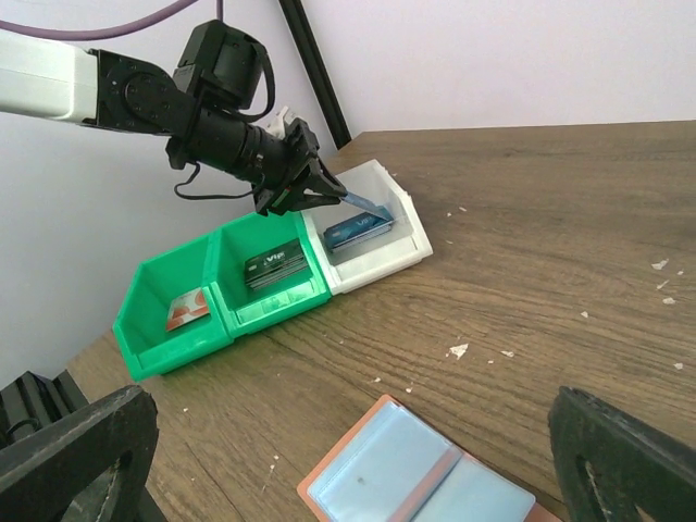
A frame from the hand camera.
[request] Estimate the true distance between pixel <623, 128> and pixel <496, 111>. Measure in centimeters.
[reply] 19.4
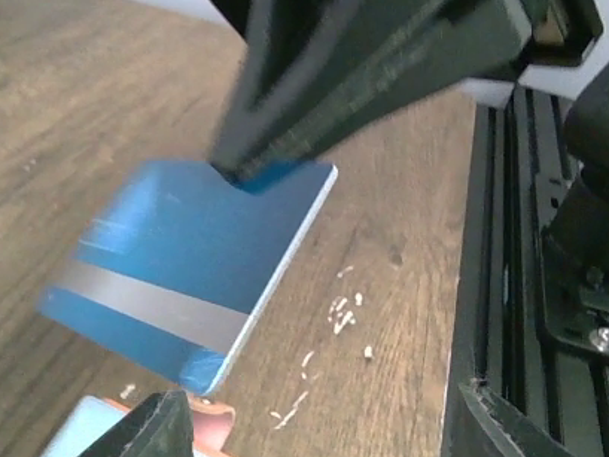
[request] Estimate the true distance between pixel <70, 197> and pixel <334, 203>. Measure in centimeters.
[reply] 18.5
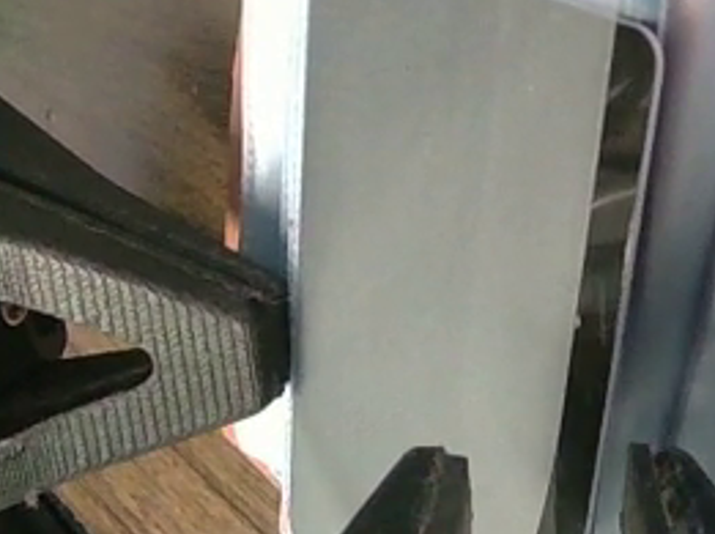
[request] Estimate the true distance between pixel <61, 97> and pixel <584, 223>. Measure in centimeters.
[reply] 16.7
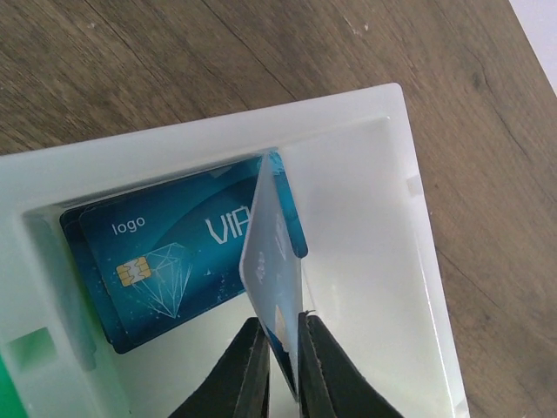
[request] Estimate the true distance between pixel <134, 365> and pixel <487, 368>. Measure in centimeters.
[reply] 27.8
